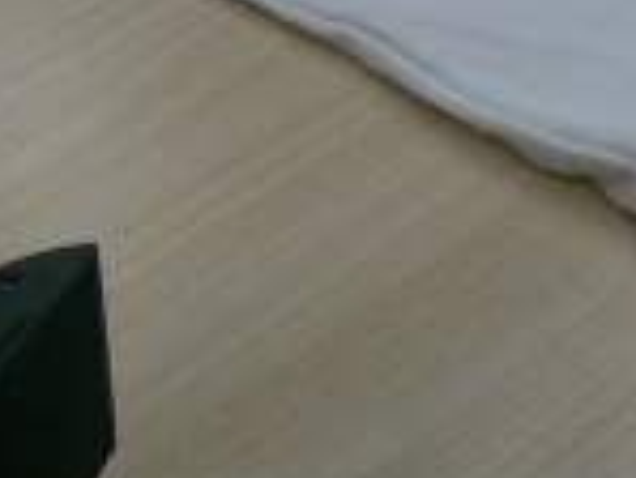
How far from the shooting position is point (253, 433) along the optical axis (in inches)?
5.34

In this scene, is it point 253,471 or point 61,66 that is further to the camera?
point 61,66

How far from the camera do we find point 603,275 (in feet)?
0.458

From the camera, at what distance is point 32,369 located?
8.1 cm

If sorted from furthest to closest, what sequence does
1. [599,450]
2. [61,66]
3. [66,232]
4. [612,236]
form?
[61,66] > [66,232] > [612,236] > [599,450]

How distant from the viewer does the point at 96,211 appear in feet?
0.565

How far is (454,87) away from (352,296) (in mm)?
47

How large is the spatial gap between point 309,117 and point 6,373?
0.354 feet

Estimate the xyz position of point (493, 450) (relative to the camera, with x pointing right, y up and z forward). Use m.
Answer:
(0.024, -0.029, 0.126)

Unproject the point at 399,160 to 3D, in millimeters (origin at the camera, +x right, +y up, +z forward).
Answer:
(15, 14, 165)

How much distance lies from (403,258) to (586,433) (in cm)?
4.2

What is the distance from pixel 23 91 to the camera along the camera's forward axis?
0.201m

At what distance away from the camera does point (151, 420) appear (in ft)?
0.462

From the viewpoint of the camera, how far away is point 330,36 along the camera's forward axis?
0.190 meters

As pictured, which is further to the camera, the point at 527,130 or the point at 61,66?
the point at 61,66

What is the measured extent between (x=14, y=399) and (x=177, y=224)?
89 millimetres

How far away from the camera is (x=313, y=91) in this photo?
181 mm

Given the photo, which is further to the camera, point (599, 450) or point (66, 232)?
point (66, 232)

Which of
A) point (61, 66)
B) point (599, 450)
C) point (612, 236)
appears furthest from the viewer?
point (61, 66)

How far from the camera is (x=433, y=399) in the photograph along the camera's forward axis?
0.133 m

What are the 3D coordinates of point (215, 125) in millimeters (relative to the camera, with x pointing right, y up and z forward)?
(-19, 22, 181)

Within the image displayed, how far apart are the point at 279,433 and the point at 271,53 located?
88 millimetres

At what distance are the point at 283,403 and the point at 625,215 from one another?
0.203 ft
